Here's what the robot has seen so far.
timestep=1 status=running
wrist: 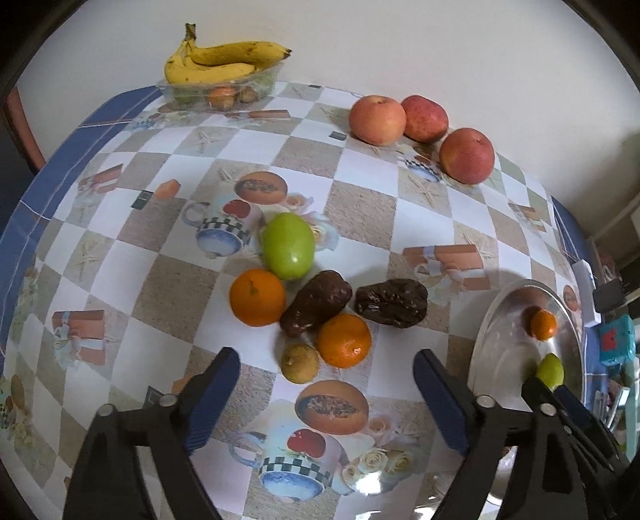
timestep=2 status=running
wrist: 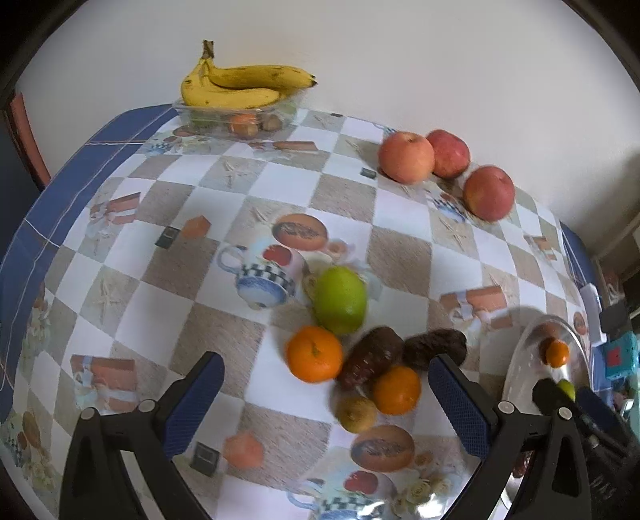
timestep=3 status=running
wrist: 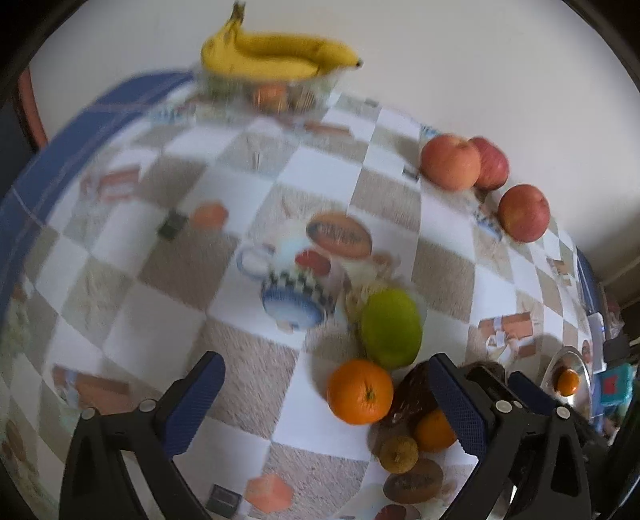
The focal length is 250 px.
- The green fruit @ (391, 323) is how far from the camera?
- about 5.3 inches
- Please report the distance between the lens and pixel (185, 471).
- about 4.0 inches
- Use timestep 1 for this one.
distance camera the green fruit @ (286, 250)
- about 6.5 inches
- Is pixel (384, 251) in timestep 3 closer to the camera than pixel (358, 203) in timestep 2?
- yes
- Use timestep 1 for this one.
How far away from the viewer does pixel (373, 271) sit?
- about 8.0 inches
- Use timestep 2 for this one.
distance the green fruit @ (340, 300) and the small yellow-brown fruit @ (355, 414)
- about 3.1 inches
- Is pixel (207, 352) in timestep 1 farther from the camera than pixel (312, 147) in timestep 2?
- no
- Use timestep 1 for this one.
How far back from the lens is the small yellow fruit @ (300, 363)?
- about 5.8 inches
